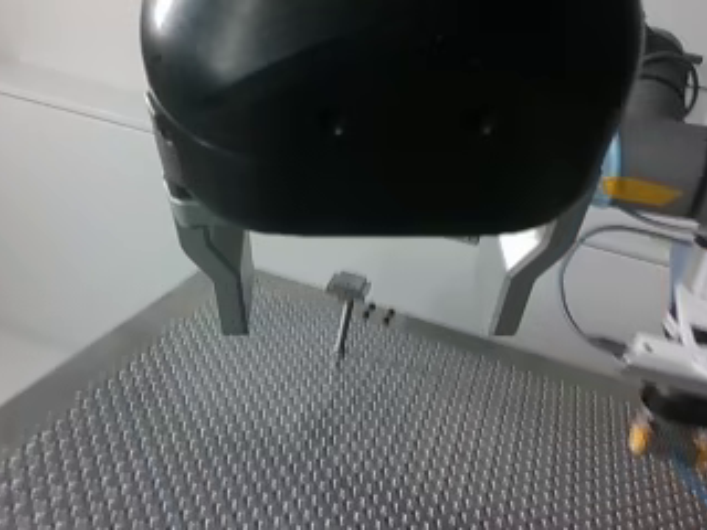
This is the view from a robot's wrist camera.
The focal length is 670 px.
Query: depth of the surface at <12, 266>
Use a full sentence.
Result: The photo places the surface at <12, 266> at a depth of 1.78 metres.
Query: Need depth of the white cabinet at <51, 210> from the camera. Use a full sentence.
Result: The camera's distance to the white cabinet at <51, 210> comes out to 1.66 metres.
Query: The surface at <659, 277> is further than the surface at <507, 484> by how much? Use a full sentence.
Result: The depth offset of the surface at <659, 277> relative to the surface at <507, 484> is 0.59 metres.
Query: what's the real distance the white cabinet at <51, 210> to the surface at <38, 308>
Use a full sentence.
Result: The surface at <38, 308> lies at a distance from the white cabinet at <51, 210> of about 0.31 metres.
Query: Tell me how far into the scene the surface at <43, 268> sits, measured from the camera. Use a full sentence.
Result: In camera coordinates, the surface at <43, 268> has a depth of 1.74 metres.
Query: What's the z-distance of the surface at <38, 308> from the camera? Use a full sentence.
Result: The estimated depth of the surface at <38, 308> from the camera is 1.81 metres.
Query: Give an estimate of the distance between the surface at <657, 469> and the surface at <188, 361>. Use a full sentence.
Result: Going straight from the surface at <657, 469> to the surface at <188, 361> covers 0.53 metres.
